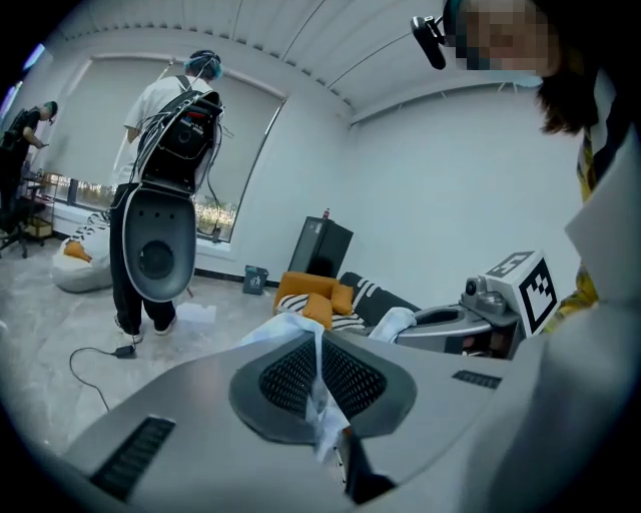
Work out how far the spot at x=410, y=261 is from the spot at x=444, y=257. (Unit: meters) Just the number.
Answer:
0.25
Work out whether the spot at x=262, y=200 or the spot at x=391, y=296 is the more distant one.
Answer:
spot at x=262, y=200
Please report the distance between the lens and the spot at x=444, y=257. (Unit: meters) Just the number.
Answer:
0.82
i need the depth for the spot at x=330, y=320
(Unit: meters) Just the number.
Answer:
0.78
